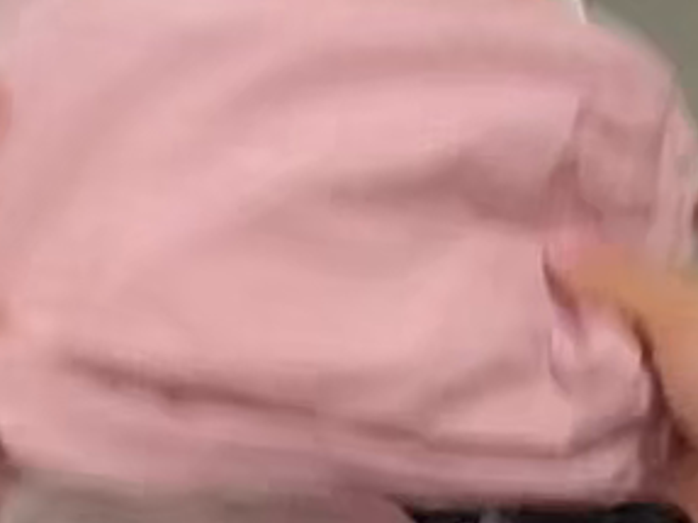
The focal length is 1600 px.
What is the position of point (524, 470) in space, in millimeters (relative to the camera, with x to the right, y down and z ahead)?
(46, 56, 433)

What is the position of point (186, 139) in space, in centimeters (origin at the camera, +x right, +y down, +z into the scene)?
(-4.6, -3.4, 44.8)

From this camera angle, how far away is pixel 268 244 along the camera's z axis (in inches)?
17.61

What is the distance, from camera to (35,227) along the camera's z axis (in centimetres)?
45.7

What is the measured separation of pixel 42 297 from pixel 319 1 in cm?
11.4

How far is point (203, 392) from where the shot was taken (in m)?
0.430

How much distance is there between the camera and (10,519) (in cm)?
50.8

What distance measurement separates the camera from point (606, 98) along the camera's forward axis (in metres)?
0.444

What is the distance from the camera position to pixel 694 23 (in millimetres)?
1681

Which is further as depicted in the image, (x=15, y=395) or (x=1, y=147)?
(x=1, y=147)

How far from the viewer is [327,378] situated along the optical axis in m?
0.432

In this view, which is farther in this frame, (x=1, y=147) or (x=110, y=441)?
(x=1, y=147)

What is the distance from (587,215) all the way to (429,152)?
0.047 metres

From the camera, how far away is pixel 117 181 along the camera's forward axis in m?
0.452

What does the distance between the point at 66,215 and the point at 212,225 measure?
0.044 meters

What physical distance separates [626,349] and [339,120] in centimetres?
9.9

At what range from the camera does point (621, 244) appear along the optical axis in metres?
0.451

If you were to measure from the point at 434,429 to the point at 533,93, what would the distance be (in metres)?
0.095

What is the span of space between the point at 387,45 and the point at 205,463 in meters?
0.125

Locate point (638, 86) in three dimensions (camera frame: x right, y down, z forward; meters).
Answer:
(0.077, -0.047, 0.443)
